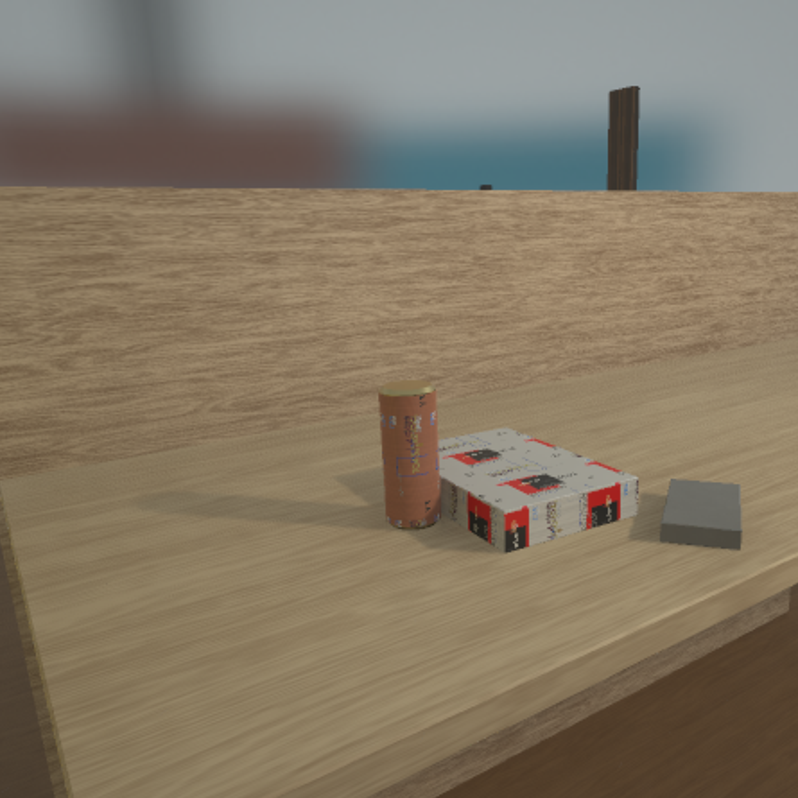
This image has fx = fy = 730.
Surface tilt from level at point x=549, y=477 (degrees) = 0
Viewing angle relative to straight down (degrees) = 77
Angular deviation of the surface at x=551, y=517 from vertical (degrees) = 0
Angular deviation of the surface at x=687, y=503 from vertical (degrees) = 90
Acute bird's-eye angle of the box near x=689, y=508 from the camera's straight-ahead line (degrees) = 25
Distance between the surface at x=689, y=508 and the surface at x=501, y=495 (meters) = 0.174
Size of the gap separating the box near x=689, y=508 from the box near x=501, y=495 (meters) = 0.026
